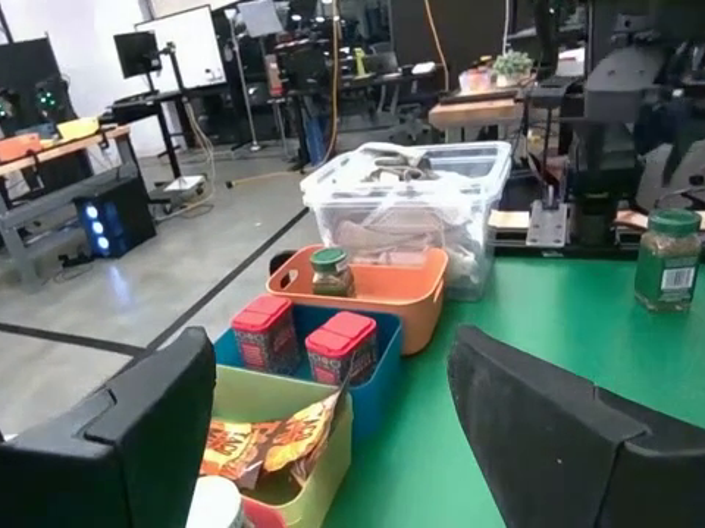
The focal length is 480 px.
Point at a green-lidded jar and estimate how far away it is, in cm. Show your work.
Location: (667, 263)
Edge pixels: (661, 309), (675, 209)
Span in pixels = √((675 − 661)² + (309 − 209)²) = 101 px
Actual span ≈ 11.1 cm
Depth = focal length × actual span / span in pixels = 480 × 11.1 / 101 = 52.8 cm
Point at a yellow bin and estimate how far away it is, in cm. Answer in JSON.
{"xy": [297, 470], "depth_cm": 36.5}
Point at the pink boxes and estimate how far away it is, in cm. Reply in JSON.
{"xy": [344, 349], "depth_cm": 43.9}
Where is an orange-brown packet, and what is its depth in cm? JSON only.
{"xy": [270, 439], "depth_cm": 40.6}
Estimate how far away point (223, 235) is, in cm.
348.0
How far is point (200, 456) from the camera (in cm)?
9.2
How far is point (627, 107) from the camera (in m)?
0.389
